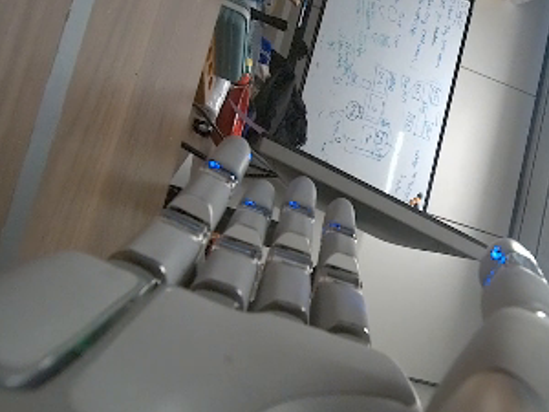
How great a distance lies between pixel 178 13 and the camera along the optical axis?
37.3cm

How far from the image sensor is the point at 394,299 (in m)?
2.196

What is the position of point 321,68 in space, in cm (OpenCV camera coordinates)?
(24.6, -62.8, 201.9)

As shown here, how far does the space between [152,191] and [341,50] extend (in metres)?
1.802

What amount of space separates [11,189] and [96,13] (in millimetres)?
99

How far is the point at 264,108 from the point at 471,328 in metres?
1.677

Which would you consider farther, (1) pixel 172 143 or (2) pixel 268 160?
(2) pixel 268 160

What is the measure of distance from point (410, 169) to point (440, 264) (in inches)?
23.53

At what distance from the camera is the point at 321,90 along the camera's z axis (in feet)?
6.605

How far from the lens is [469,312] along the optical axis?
7.194 ft

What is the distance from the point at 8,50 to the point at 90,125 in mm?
84

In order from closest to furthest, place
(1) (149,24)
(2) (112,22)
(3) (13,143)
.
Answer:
(3) (13,143)
(2) (112,22)
(1) (149,24)

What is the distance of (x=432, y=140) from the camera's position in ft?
6.547

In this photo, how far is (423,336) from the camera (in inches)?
86.13

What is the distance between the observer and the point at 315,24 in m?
2.035

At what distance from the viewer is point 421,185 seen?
198.2 centimetres

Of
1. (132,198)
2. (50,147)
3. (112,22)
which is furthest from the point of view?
(132,198)

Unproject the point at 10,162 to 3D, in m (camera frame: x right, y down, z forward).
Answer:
(-0.116, -0.018, 0.217)

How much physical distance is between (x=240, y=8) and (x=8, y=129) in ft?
1.449

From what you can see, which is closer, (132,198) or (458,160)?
(132,198)

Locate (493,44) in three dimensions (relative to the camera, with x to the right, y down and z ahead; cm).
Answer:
(133.8, -91.6, 227.6)

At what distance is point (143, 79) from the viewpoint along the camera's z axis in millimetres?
339

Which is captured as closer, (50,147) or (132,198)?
(50,147)
